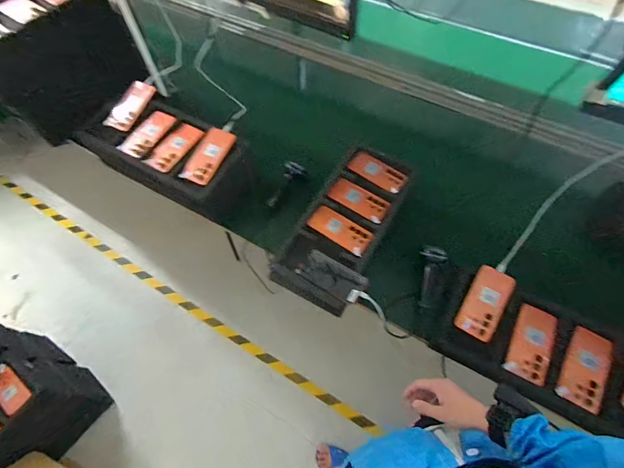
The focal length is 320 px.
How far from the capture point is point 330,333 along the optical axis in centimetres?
161.7

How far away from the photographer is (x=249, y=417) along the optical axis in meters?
1.488

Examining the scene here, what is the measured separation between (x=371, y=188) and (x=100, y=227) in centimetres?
168.0

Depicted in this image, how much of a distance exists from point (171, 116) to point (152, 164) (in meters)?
0.174

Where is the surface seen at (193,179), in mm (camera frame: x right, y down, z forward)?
(-326, -151, 880)

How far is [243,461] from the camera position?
1.398 m

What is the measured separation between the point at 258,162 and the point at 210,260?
820mm

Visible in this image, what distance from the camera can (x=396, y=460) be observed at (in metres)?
0.558

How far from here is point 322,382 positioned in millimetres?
1542

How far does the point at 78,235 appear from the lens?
1878 mm

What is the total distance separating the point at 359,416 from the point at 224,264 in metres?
0.926

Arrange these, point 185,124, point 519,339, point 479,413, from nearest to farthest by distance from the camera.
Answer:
point 479,413, point 519,339, point 185,124

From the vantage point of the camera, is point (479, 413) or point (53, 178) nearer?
point (479, 413)

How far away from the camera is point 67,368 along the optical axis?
1.375 m

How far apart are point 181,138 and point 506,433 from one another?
39.38 inches

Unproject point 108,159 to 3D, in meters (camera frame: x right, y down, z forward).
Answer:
(-0.667, -0.245, 1.044)

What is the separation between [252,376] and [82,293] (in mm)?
1077

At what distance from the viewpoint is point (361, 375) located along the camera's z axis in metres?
1.499

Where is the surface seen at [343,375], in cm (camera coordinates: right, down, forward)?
(14.6, 66.4, 151.9)

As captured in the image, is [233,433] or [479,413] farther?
[233,433]

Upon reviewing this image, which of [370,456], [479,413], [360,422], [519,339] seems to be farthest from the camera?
[360,422]

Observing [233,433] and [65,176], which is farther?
[65,176]

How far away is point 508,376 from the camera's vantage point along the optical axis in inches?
27.68
